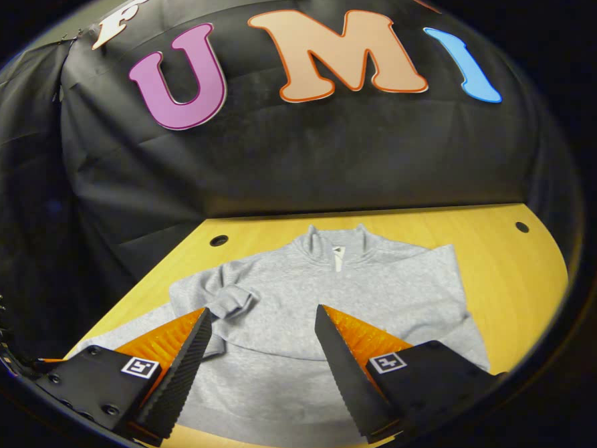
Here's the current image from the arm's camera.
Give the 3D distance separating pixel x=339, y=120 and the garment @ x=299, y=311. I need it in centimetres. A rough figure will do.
44 cm
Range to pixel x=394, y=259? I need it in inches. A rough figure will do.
14 in
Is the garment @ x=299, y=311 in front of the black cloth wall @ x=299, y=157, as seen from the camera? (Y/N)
Y
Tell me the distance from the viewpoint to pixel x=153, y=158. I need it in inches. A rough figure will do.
18 in
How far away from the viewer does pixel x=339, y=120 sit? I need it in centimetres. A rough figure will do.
43 cm
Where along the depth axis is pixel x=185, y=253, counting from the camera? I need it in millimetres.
507 mm
